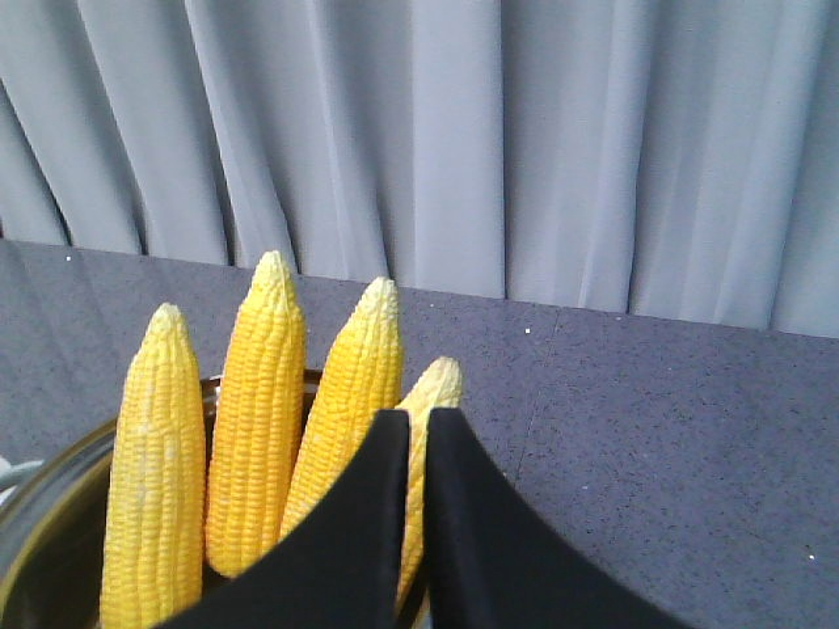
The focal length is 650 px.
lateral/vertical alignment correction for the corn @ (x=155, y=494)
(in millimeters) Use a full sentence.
The in-plane displacement between the gripper axis and the corn @ (x=155, y=494) amounts to 136 millimeters left and 148 millimeters down.
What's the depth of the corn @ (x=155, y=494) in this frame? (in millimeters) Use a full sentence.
The camera sees the corn @ (x=155, y=494) at a depth of 342 millimeters.
